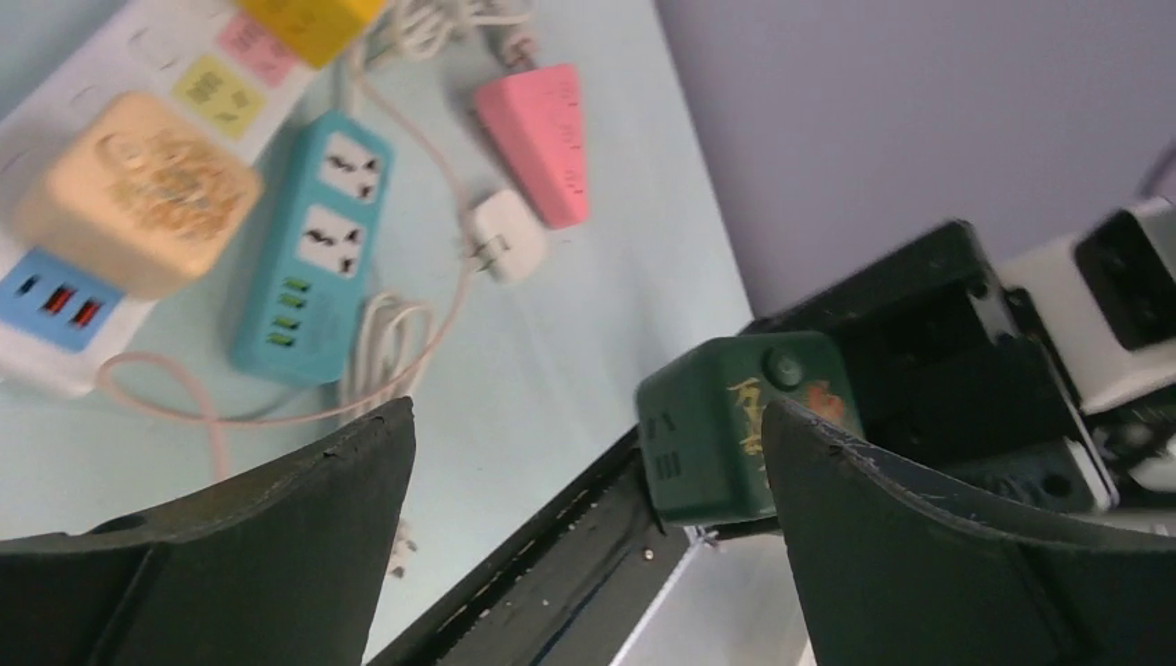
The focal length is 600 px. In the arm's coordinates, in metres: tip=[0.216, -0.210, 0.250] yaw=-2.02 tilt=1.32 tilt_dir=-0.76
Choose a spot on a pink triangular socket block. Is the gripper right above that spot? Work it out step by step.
Pink triangular socket block: pixel (529, 104)
Where the gripper would land: (227, 465)
Offset right in the picture ≈ 0.154 m
Offset up in the picture ≈ 0.282 m
Picture right, in the arm's axes = (cos(yaw), sin(yaw)) = (cos(-2.02), sin(-2.02)) = (-0.434, -0.901)
Picture up, in the arm's axes = (-sin(yaw), cos(yaw)) = (0.901, -0.434)
Move = offset right × picture right + offset up × picture up = 0.154 × (-0.434, -0.901) + 0.282 × (0.901, -0.434) = (0.187, -0.261) m
New position = tip + move = (0.216, -0.210) + (0.187, -0.261) = (0.403, -0.471) m
Distance to move = √(0.187² + (-0.261)²) = 0.321 m
Lined up (within 0.02 m)? 0.321 ≥ 0.02, so no
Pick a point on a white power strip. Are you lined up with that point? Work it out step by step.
White power strip: pixel (182, 49)
Where the gripper would land: (227, 465)
Offset right in the picture ≈ -0.064 m
Offset up in the picture ≈ 0.195 m
Picture right, in the arm's axes = (cos(yaw), sin(yaw)) = (cos(-2.02), sin(-2.02)) = (-0.434, -0.901)
Picture up, in the arm's axes = (-sin(yaw), cos(yaw)) = (0.901, -0.434)
Move = offset right × picture right + offset up × picture up = -0.064 × (-0.434, -0.901) + 0.195 × (0.901, -0.434) = (0.203, -0.027) m
New position = tip + move = (0.216, -0.210) + (0.203, -0.027) = (0.419, -0.237) m
Distance to move = √(0.203² + (-0.027)²) = 0.205 m
Lined up (within 0.02 m)? 0.205 ≥ 0.02, so no
